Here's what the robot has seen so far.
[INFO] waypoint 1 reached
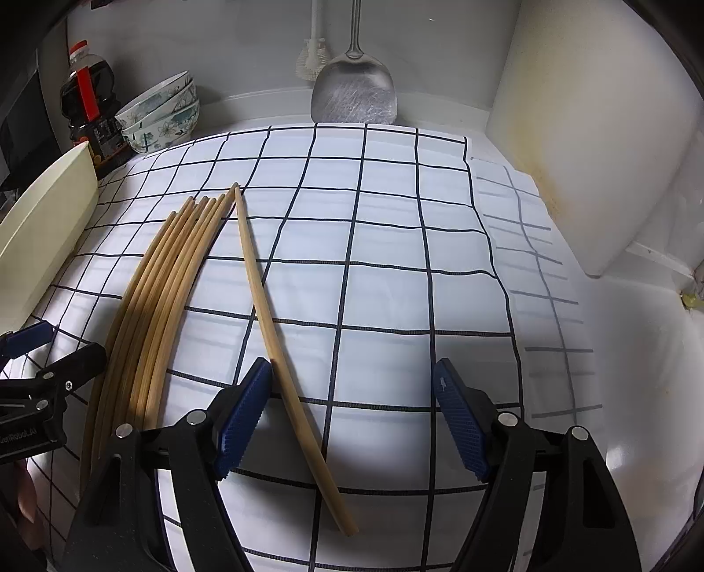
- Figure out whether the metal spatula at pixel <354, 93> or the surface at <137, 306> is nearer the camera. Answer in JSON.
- {"answer": "surface at <137, 306>"}
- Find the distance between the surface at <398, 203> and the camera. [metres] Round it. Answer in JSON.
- {"answer_m": 0.19}
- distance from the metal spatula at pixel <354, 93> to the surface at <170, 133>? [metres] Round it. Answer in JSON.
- {"answer_m": 0.23}
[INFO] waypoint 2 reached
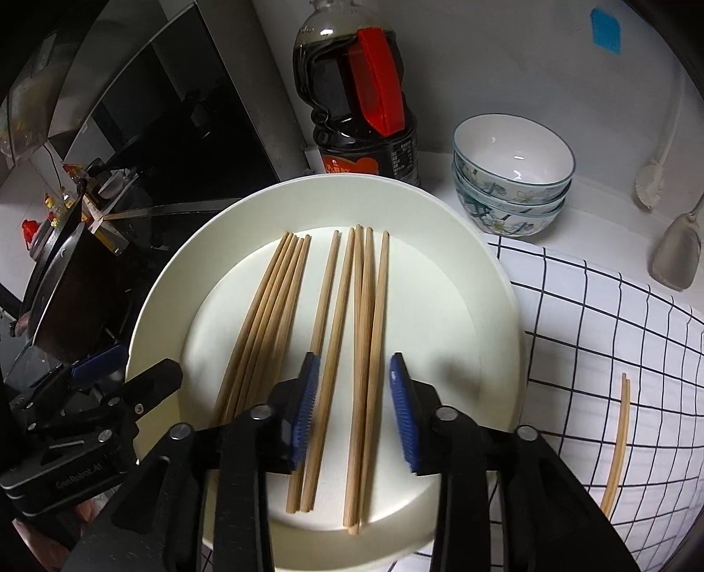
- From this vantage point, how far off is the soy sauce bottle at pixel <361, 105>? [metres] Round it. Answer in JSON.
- {"answer_m": 0.18}
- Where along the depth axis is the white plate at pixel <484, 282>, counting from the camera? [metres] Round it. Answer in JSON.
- {"answer_m": 0.16}
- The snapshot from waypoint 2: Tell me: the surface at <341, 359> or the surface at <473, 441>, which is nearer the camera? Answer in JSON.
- {"answer": "surface at <473, 441>"}
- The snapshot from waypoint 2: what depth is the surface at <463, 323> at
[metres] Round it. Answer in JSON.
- {"answer_m": 0.19}
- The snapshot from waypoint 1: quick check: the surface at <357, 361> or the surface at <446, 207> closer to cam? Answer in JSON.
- {"answer": "surface at <357, 361>"}
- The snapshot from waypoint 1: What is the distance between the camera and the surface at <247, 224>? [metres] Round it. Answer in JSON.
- {"answer_m": 0.17}
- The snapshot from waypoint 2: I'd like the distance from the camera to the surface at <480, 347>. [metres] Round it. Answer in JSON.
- {"answer_m": 0.17}
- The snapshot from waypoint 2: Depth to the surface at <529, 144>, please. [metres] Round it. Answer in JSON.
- {"answer_m": 0.18}
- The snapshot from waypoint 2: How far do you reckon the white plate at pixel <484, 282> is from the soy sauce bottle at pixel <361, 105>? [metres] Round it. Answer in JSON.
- {"answer_m": 0.17}
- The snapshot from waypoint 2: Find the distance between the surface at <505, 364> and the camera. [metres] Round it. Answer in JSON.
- {"answer_m": 0.13}
